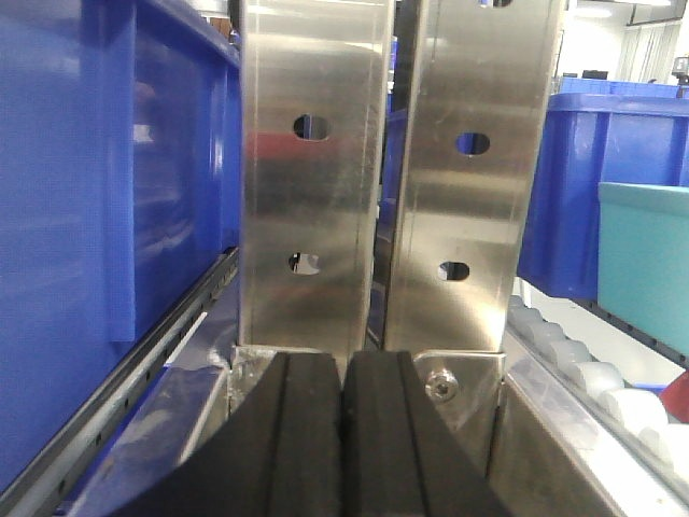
camera range to the surface at x=403, y=155 ... 18.1 cm.
farther one between the surface at x=472, y=340 and the surface at x=303, y=78 ... The surface at x=472, y=340.
Euclidean distance the surface at x=582, y=282 to the surface at x=493, y=98 ... 34.4 cm.
deeper object, the surface at x=85, y=134 vs the surface at x=493, y=98 ... The surface at x=85, y=134.
distance from camera to the surface at x=582, y=282 ... 46.6 cm.
viewer distance to the surface at x=329, y=156 ... 17.4 cm.
